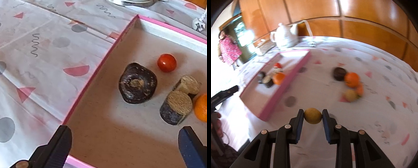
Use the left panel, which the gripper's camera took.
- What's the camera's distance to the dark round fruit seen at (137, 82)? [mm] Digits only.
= 216
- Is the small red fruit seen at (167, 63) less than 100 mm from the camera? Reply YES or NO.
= NO
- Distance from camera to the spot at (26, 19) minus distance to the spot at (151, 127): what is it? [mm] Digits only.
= 138
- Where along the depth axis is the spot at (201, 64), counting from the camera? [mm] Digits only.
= 302
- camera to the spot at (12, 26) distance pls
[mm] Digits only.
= 320
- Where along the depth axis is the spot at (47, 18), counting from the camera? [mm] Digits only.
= 349
